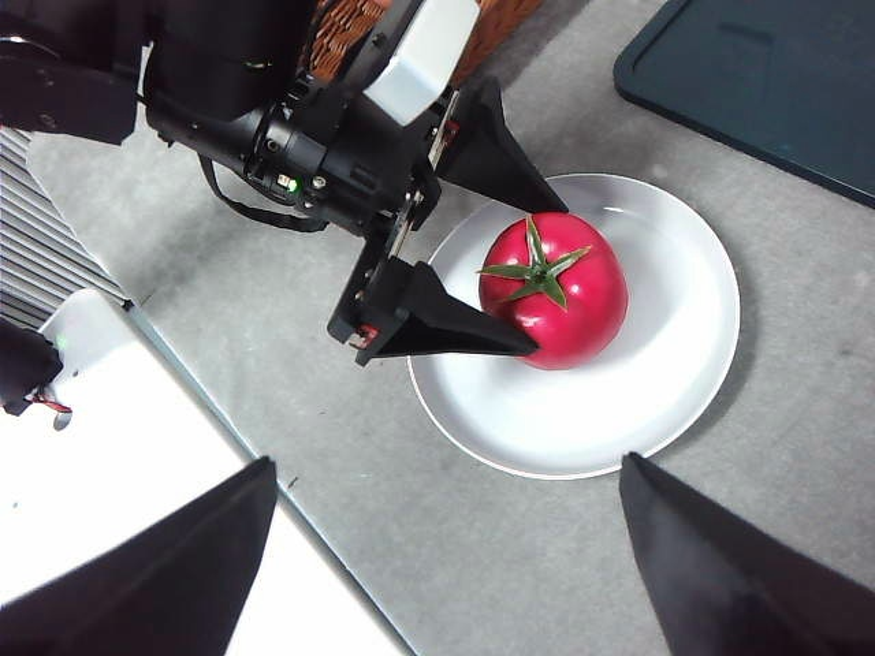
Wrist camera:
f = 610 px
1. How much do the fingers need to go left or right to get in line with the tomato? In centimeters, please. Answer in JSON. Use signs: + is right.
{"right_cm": 4.8}
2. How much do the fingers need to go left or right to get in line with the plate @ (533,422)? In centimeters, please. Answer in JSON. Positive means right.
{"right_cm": 4.7}
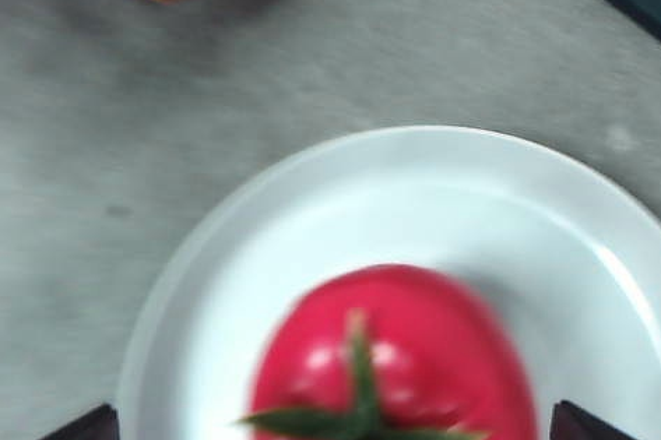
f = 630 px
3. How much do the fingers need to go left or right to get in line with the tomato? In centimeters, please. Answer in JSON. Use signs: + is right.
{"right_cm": 1.3}
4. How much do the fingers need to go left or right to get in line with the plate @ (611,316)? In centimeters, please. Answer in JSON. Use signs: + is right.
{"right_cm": 8.4}
